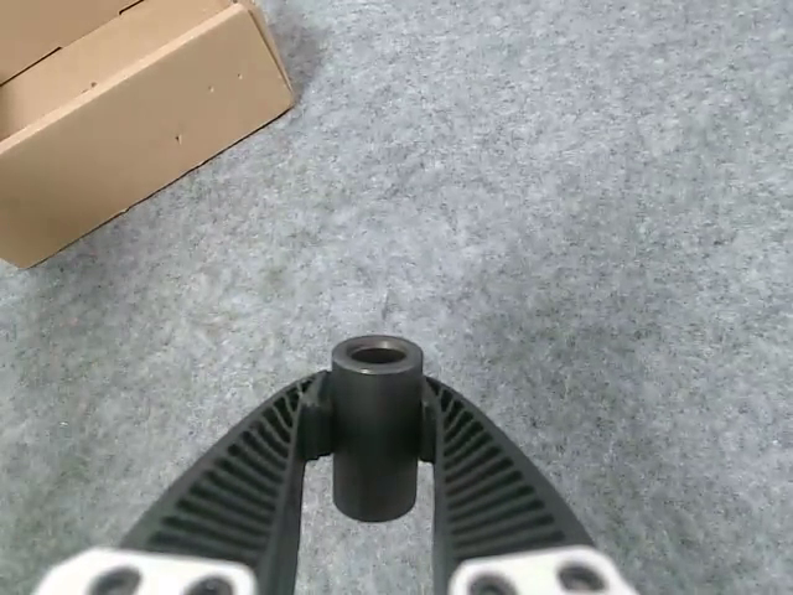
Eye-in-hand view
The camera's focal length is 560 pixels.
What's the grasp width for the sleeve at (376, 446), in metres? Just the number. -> 0.019
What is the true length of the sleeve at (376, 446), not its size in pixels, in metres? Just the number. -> 0.043
